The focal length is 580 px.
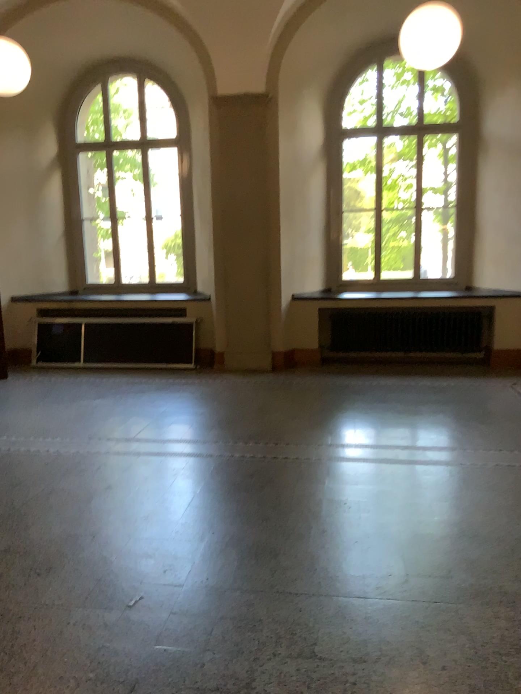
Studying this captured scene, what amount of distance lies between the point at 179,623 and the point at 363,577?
0.84m

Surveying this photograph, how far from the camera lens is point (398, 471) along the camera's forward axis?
12.5 ft

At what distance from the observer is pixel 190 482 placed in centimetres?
371

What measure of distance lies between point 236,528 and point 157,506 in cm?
54

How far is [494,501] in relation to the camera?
332 cm

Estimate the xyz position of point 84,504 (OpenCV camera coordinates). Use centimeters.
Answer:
(-103, 97, 340)

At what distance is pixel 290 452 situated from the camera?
4227 millimetres

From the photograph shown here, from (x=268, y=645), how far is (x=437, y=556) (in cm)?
101

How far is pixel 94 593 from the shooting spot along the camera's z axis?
8.25ft

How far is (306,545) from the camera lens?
2.90m

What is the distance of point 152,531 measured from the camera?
121 inches

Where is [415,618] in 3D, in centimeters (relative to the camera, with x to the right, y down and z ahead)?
(62, 111, 230)

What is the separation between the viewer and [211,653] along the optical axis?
7.02ft

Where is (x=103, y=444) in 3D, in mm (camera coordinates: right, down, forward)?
(-1202, 810, 4441)

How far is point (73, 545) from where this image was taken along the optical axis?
9.63ft
